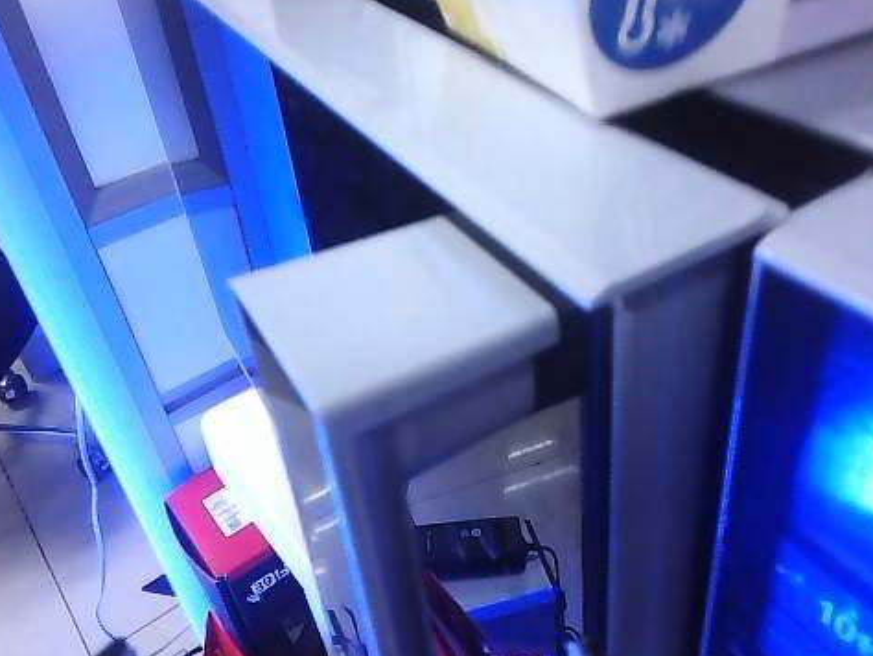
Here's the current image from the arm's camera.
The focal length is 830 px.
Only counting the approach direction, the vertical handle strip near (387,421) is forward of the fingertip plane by 2 centimeters.
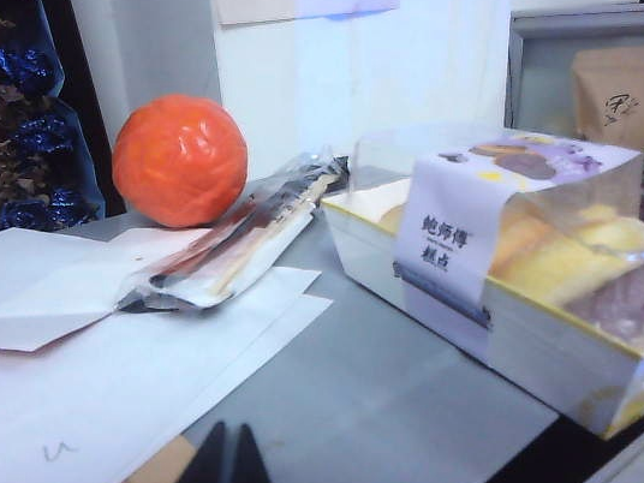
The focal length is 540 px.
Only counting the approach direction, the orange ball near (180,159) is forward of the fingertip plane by 20 centimeters.
